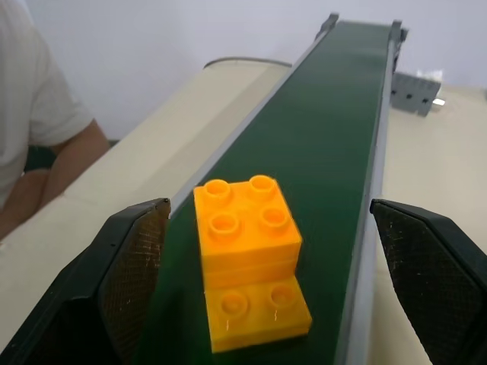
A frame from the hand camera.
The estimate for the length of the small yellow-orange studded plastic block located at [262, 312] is 1.2 inches.
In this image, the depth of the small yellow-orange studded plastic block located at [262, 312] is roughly 3.6 inches.
